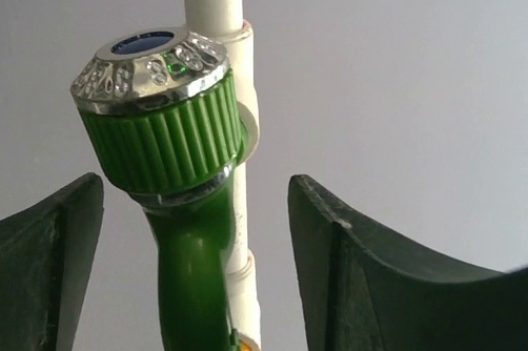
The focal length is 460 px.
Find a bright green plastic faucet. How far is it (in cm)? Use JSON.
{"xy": [153, 88], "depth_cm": 9.6}
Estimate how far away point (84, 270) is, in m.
0.13
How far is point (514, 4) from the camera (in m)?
0.64
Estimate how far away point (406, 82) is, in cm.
64.2
